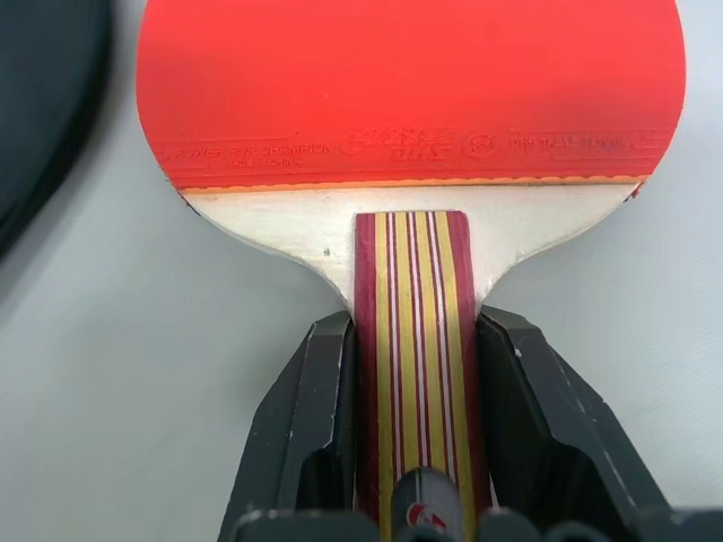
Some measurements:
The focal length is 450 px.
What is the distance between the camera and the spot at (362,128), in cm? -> around 10.3 cm
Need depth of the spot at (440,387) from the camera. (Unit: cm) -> around 7.9 cm
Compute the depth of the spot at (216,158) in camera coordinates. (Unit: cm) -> around 10.3 cm
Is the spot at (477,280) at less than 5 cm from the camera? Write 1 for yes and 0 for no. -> 0
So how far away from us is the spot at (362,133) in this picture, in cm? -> around 10.3 cm
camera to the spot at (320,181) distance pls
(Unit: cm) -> around 10.2 cm
